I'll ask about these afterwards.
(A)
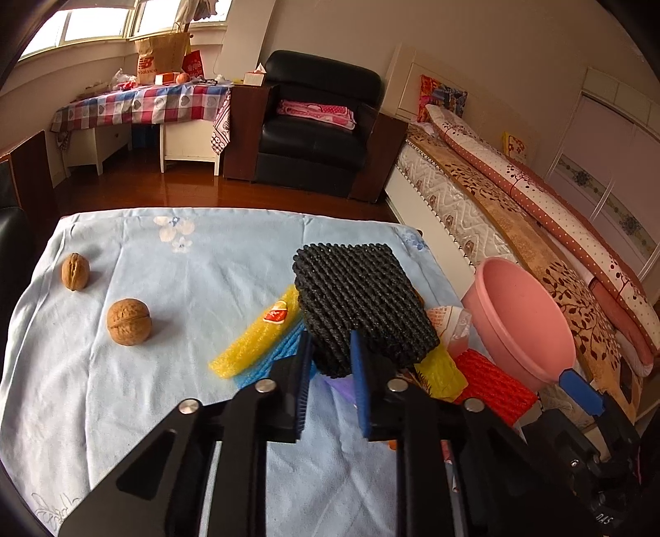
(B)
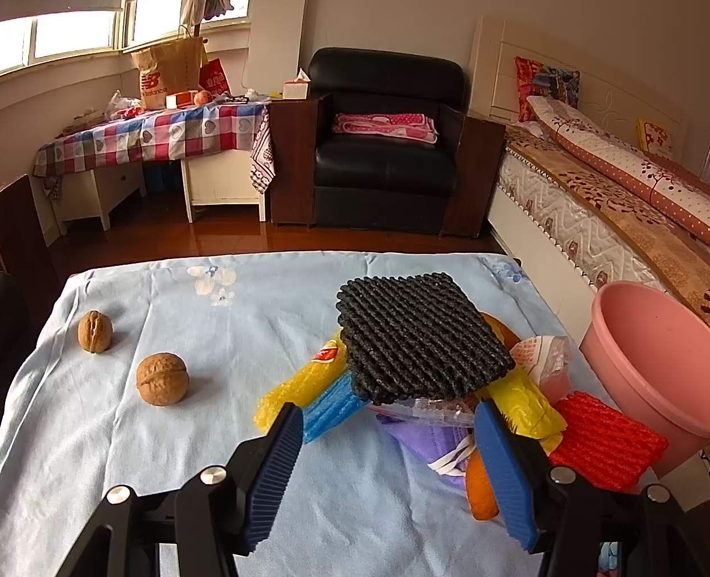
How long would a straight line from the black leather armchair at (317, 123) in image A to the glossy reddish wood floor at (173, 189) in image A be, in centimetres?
about 85.5 centimetres

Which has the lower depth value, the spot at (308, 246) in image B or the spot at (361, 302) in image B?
the spot at (361, 302) in image B

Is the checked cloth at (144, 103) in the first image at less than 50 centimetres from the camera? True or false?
false

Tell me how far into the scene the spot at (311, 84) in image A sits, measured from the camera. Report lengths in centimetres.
about 132.4 centimetres

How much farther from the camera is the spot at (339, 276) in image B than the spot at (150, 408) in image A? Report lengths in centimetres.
20.8 centimetres

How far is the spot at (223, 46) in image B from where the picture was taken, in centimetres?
about 154.8 centimetres

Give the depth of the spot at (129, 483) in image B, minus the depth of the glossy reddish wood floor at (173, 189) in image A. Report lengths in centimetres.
-95.6 centimetres

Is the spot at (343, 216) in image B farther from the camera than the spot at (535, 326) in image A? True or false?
true

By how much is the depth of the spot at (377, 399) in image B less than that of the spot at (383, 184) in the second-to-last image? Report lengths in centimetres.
124.3 centimetres

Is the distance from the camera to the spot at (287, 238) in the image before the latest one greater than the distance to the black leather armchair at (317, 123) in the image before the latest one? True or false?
false

